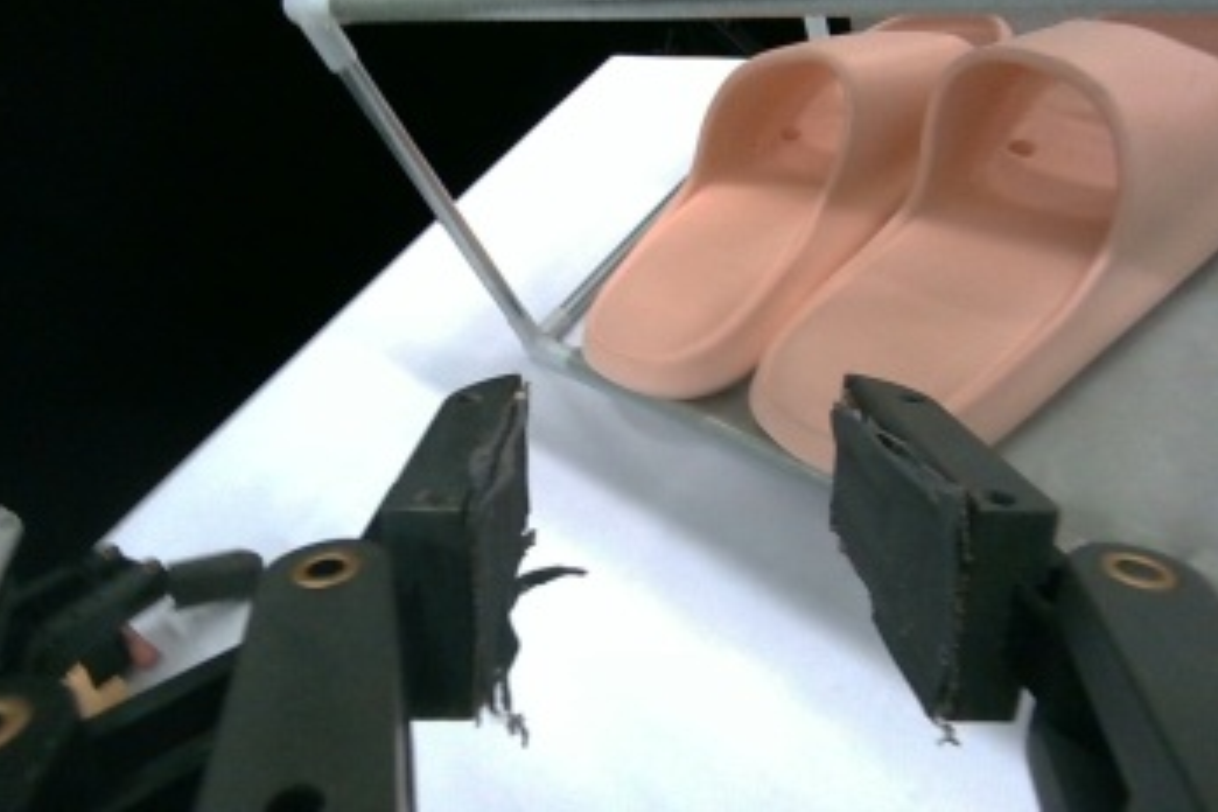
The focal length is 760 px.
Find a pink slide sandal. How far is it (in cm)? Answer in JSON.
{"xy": [1118, 124], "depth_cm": 23.2}
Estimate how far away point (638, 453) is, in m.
0.32
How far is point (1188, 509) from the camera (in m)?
0.22
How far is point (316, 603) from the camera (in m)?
0.07
